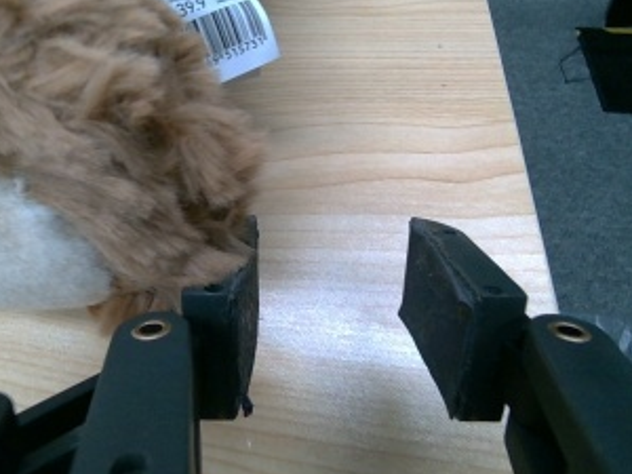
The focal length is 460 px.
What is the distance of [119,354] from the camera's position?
2.40 inches

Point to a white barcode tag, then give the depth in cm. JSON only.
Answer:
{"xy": [220, 24], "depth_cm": 12.0}

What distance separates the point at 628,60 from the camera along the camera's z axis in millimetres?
1145

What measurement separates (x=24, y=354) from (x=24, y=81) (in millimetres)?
99

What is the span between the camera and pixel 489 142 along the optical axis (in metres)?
0.18

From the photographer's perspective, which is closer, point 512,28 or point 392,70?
point 392,70

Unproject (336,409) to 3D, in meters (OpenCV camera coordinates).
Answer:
(0.005, 0.047, 0.124)

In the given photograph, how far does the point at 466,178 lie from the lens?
0.17m

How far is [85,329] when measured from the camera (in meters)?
0.14

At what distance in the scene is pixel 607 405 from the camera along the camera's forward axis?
0.06 metres

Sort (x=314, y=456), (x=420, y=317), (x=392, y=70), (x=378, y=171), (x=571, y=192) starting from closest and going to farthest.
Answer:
(x=420, y=317) → (x=314, y=456) → (x=378, y=171) → (x=392, y=70) → (x=571, y=192)

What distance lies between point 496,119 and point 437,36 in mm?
57

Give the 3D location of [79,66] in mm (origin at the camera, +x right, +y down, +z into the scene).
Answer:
(-36, -26, 68)

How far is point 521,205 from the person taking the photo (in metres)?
0.16

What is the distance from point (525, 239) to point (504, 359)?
0.09 meters

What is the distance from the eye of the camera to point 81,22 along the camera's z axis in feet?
0.23

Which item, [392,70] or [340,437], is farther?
[392,70]

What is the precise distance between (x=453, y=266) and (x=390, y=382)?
0.06 meters
